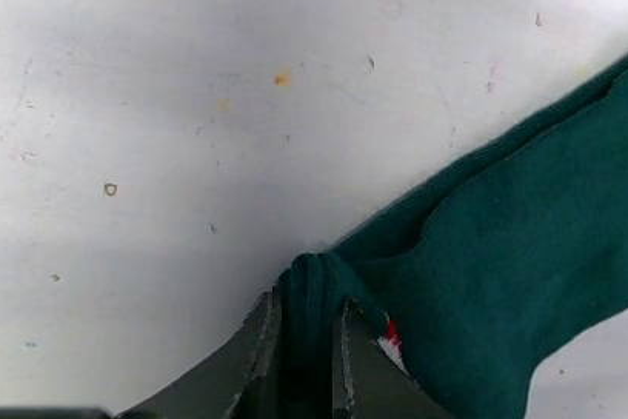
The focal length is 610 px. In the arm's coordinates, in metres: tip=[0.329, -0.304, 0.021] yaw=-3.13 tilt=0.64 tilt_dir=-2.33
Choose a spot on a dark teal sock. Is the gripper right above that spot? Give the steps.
Dark teal sock: pixel (571, 204)
Spot straight below the gripper: (296, 289)
Gap right in the picture ≈ 0.086 m
Gap up in the picture ≈ 0.013 m
Picture right, in the arm's axes = (cos(yaw), sin(yaw)) = (cos(-3.13), sin(-3.13)) = (-1.000, -0.012)
Picture up, in the arm's axes = (-sin(yaw), cos(yaw)) = (0.012, -1.000)
Move = gap right × picture right + gap up × picture up = 0.086 × (-1.000, -0.012) + 0.013 × (0.012, -1.000) = (-0.086, -0.014) m
Goal = tip + move = (0.329, -0.304) + (-0.086, -0.014) = (0.243, -0.318) m
Length of the move = √((-0.086)² + (-0.014)²) = 0.087 m
Lined up (within 0.02 m)? 0.087 ≥ 0.02, so no
